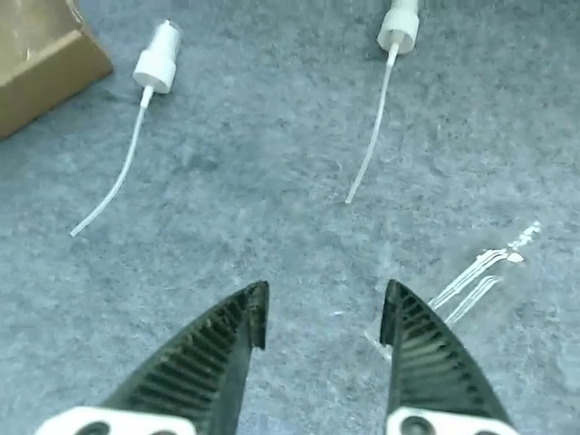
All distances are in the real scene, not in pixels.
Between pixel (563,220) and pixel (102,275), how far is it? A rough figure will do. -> 278 mm.
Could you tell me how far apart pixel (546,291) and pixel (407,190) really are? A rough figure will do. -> 98 mm.
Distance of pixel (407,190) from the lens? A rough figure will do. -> 250 mm.
